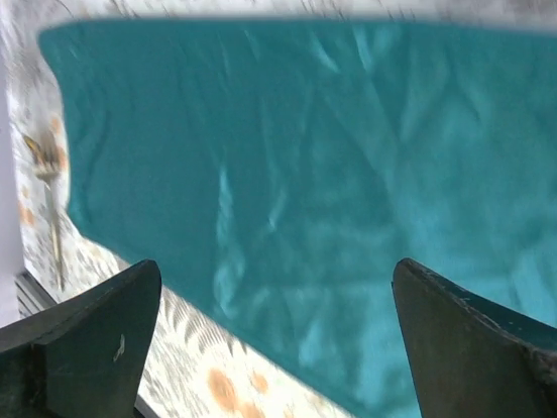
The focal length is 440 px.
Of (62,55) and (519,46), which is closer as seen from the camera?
(519,46)

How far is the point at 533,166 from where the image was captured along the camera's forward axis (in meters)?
0.18

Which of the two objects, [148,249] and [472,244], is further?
[148,249]

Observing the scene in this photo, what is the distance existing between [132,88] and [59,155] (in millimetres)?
194

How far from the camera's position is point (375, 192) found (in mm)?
238

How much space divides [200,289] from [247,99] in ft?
0.55

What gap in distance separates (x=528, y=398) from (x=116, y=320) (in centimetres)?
8.9

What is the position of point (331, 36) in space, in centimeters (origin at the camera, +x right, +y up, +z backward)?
(2.8, 9.3, -23.6)

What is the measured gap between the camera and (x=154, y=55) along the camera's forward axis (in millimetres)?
346

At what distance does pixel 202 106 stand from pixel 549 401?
0.29 meters

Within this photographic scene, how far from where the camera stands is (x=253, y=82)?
281 mm

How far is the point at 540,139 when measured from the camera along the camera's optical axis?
0.18m

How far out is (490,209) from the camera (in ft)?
0.66

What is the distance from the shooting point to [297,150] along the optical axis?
0.27 meters

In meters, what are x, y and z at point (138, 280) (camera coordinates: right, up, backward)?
(-0.040, -0.020, -0.125)

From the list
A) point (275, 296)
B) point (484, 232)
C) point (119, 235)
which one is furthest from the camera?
point (119, 235)

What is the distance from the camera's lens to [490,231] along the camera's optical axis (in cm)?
20.2

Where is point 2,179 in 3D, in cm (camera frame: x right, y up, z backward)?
(-42.8, 4.6, -67.1)

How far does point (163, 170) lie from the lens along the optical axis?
0.37m

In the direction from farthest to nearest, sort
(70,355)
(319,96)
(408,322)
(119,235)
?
(119,235) → (319,96) → (408,322) → (70,355)

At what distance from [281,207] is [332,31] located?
111 mm

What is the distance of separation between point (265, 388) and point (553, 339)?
0.29 m
